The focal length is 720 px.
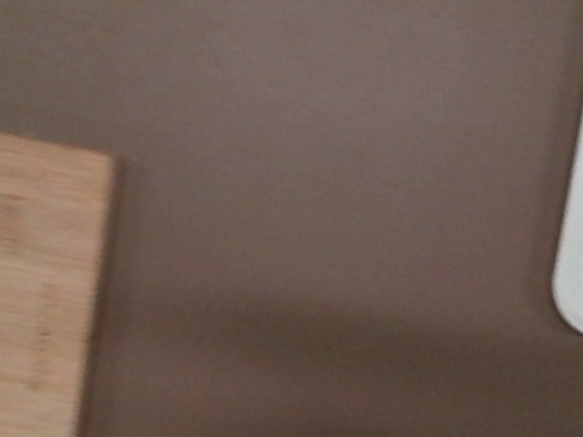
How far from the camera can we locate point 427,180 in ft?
1.402

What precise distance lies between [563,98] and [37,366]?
1.166 ft

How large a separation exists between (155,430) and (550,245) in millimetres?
269

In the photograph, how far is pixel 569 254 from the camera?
419mm

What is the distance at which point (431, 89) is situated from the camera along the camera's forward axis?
425mm

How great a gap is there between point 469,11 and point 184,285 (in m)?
0.235

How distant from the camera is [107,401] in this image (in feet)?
1.453

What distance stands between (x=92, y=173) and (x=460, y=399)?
262mm

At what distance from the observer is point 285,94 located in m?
0.429

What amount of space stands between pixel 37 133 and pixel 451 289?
0.268 meters

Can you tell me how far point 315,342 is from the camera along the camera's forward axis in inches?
17.12

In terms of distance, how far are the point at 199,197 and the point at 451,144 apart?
15.4 cm

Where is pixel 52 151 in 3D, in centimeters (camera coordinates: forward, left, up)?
(42.7, 14.1, 3.9)

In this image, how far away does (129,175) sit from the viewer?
436mm

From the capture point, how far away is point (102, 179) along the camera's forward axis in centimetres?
42.7

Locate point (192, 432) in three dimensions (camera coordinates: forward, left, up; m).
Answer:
(0.441, 0.062, -0.135)

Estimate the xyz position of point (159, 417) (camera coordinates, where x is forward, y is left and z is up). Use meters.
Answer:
(0.442, 0.083, -0.125)

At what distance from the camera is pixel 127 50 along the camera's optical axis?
432 mm
